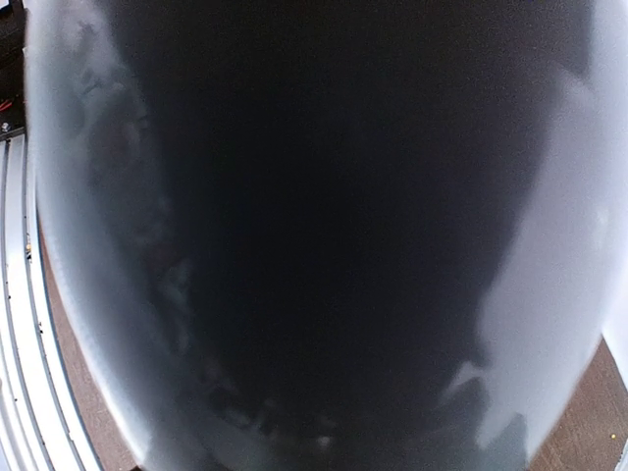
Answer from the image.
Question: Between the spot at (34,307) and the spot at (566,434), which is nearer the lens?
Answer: The spot at (34,307).

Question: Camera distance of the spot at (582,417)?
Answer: About 0.34m.

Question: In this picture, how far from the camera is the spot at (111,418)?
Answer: About 0.21m.

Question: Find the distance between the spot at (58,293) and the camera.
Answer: About 0.24m.

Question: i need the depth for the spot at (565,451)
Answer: About 0.30m.

